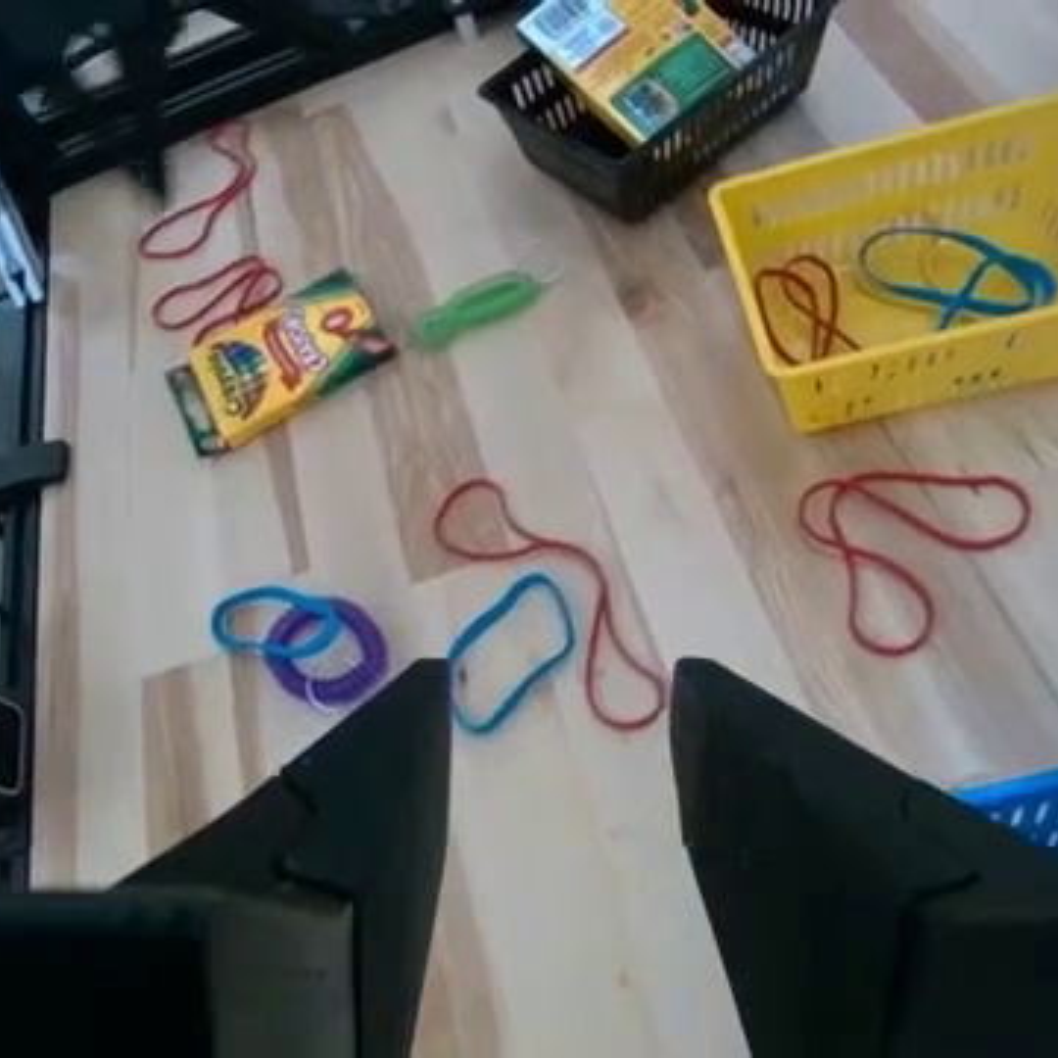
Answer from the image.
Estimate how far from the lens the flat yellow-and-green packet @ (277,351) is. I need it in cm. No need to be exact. Approximately 50 centimeters.
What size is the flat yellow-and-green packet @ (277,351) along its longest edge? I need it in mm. Approximately 114 millimeters.
